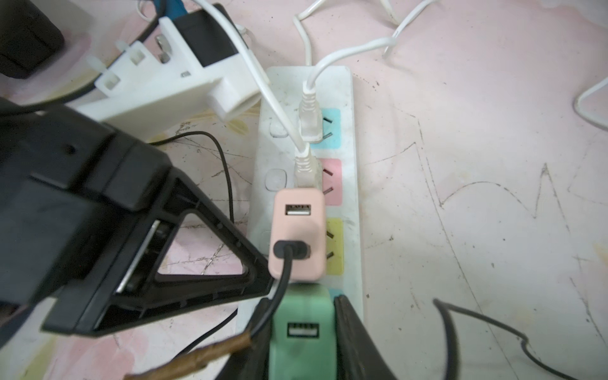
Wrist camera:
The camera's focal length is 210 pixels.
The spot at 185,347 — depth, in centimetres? I'd estimate 15.5 centimetres.
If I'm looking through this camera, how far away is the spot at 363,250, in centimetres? Estimated at 17.0 centimetres.
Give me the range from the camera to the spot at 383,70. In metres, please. I'd say 0.225 metres.
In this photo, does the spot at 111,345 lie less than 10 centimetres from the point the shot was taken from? Nope
